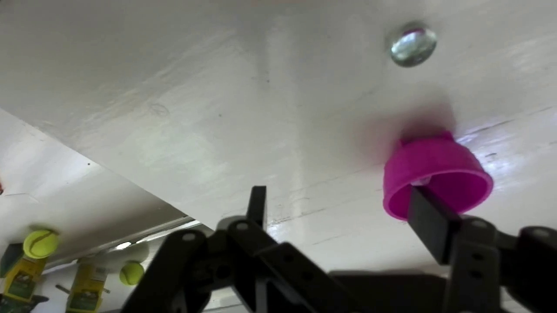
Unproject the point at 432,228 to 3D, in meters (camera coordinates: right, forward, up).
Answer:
(0.066, 0.139, -0.030)

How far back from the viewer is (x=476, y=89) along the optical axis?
0.16 metres

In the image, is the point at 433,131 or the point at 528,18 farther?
the point at 433,131

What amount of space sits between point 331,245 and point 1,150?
53.8cm

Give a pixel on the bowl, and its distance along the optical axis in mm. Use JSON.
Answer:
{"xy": [431, 156], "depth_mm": 172}

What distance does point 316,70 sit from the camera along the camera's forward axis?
0.15 metres

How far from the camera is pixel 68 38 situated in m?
0.14

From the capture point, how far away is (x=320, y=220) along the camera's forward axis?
0.900ft

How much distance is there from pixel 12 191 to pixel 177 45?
663mm

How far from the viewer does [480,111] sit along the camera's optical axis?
0.570ft

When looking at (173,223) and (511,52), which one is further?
(173,223)

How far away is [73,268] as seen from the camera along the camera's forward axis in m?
0.89

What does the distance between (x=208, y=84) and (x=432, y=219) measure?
0.393 feet

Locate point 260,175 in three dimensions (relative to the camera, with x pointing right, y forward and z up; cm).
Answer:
(-1.4, 21.9, -1.1)

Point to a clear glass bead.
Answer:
[413,46]

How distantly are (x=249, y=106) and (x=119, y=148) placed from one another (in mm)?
90

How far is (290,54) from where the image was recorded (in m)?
0.14

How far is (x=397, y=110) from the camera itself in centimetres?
17.1

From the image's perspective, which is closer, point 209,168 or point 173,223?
point 209,168
